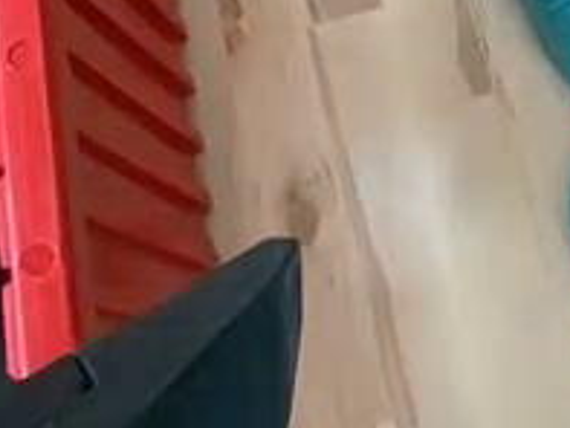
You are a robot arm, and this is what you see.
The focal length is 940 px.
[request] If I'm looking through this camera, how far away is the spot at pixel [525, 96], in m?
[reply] 0.463 meters
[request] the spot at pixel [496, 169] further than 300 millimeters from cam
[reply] yes
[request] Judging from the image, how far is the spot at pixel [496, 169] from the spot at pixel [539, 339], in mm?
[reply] 86 millimeters
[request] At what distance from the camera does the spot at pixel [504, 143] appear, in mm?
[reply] 461 millimeters
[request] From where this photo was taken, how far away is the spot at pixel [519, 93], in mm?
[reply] 464 millimeters
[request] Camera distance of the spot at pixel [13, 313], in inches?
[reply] 11.0 inches
